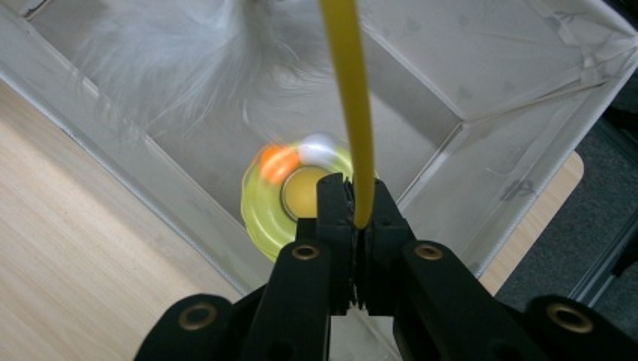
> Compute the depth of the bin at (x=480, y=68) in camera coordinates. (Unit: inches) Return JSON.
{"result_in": 12.5}
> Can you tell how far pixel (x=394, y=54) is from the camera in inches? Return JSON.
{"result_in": 15.4}
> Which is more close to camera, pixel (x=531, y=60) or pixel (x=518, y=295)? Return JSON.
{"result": "pixel (x=531, y=60)"}
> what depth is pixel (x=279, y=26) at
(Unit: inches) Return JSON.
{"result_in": 14.9}
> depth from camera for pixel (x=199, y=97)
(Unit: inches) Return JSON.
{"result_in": 14.6}
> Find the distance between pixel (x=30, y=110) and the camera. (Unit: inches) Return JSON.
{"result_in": 14.2}
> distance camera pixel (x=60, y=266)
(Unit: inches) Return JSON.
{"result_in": 13.8}
